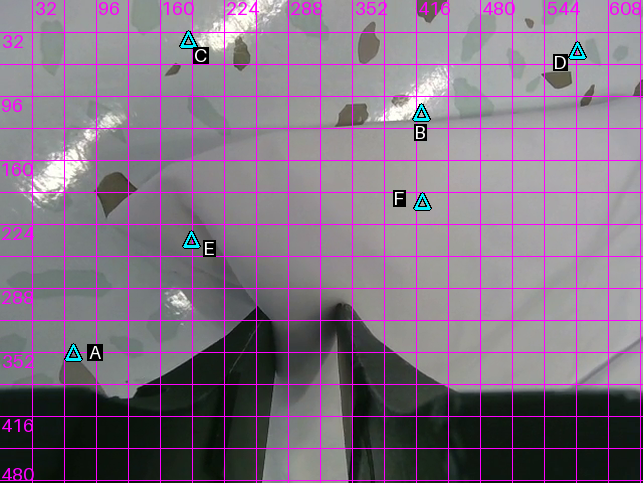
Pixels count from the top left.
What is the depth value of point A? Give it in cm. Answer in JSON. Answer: {"estimate_cm": 15.5}
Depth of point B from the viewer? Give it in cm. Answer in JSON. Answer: {"estimate_cm": 16.5}
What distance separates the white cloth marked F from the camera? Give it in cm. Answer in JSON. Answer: {"estimate_cm": 17.9}
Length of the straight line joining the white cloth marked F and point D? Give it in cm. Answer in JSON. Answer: {"estimate_cm": 10.0}
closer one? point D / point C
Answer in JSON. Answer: {"estimate": "point C"}
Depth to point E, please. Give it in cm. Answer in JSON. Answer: {"estimate_cm": 14.8}
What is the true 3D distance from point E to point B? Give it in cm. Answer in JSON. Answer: {"estimate_cm": 10.7}
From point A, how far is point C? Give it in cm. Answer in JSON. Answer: {"estimate_cm": 12.7}
